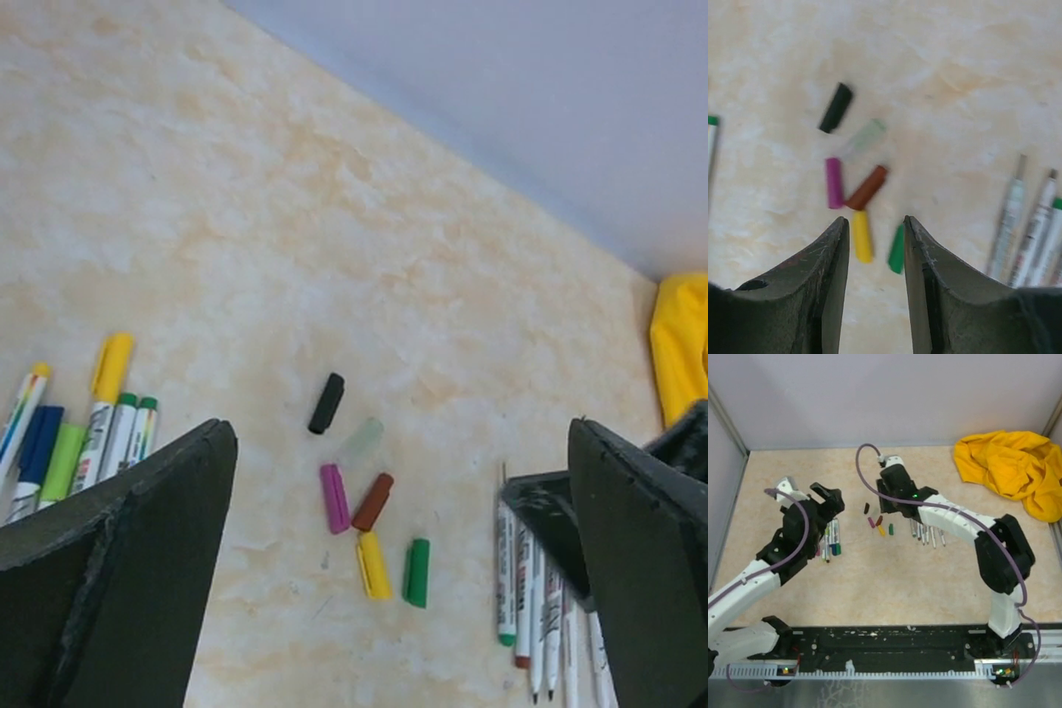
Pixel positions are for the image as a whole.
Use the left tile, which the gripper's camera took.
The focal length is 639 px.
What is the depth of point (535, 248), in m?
0.616
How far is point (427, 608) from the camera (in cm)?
40.8
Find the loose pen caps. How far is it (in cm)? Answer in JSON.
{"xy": [372, 501], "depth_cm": 40.4}
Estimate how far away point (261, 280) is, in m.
0.428
